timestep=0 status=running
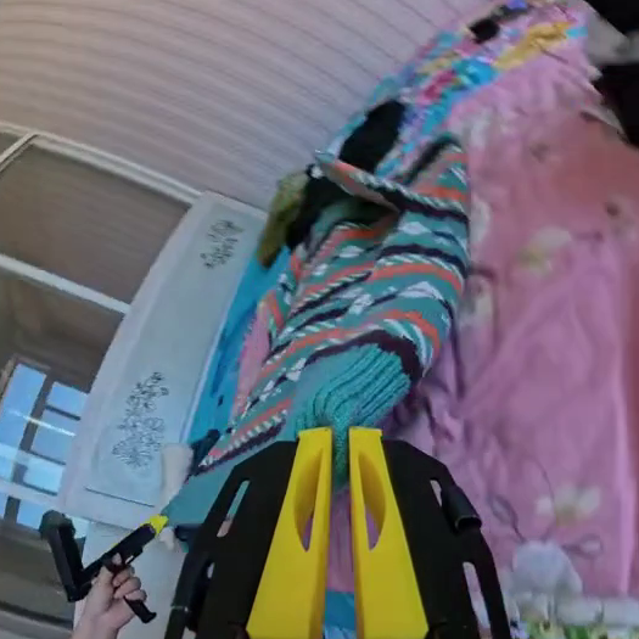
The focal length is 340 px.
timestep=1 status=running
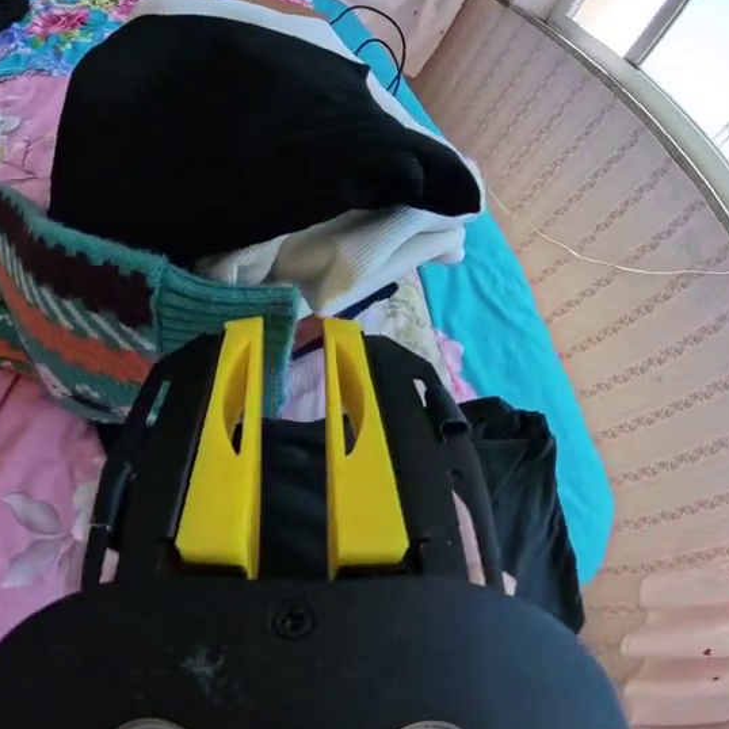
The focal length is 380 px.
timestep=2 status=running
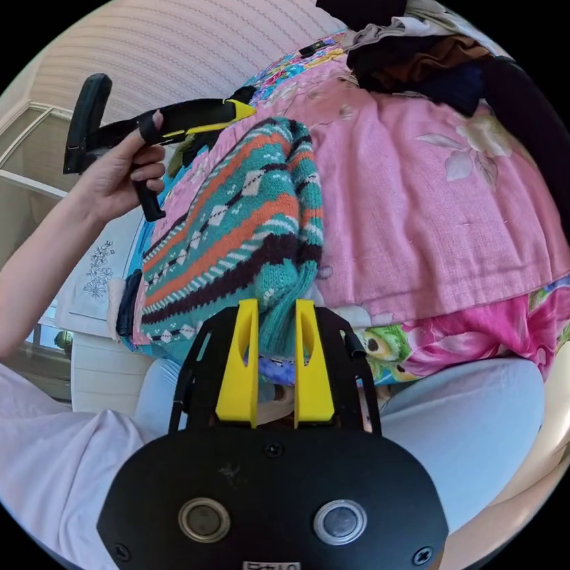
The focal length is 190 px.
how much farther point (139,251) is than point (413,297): 93.4 centimeters
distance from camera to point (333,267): 18.7 centimeters
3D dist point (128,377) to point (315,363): 169.6 centimeters
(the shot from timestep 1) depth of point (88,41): 47.6 centimeters
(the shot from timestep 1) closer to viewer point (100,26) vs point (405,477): Point (405,477)
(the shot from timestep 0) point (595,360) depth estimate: 20.6 centimeters
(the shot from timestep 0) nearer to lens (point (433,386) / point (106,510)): Point (433,386)
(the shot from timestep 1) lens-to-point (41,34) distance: 43.2 centimeters
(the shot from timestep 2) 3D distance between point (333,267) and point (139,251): 140.1 centimeters
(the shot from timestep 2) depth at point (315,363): 7.5 centimeters
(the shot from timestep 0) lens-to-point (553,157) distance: 34.9 centimeters
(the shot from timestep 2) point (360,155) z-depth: 19.0 centimeters
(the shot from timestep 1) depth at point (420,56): 135.4 centimeters
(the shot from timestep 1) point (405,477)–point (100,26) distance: 108.0 centimeters
